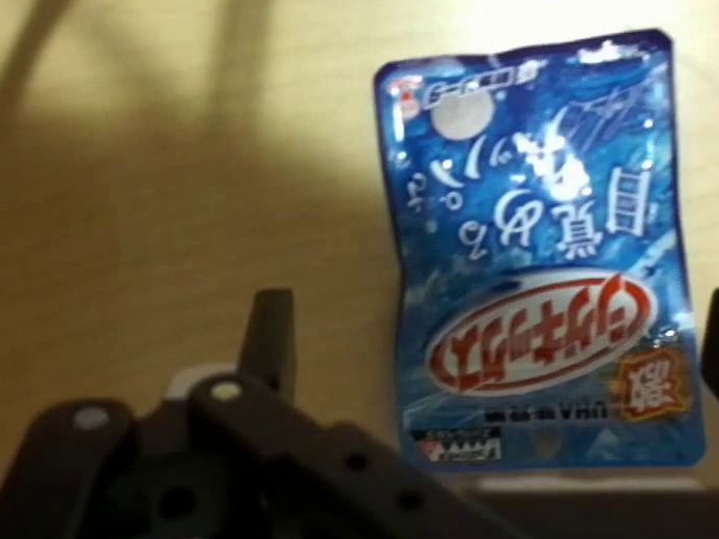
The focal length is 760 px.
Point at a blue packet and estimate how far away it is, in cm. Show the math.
Position in the image: (545, 331)
Edge pixels: (518, 50), (554, 468)
Apparent size = √((554 − 518)² + (468 − 50)²) = 420 px
Physical size ≈ 12.0 cm
Depth = focal length × physical size / apparent size = 760 × 12.0 / 420 = 21.7 cm
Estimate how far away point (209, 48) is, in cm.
23.0
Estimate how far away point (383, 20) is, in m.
0.223
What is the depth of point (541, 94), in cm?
21.2
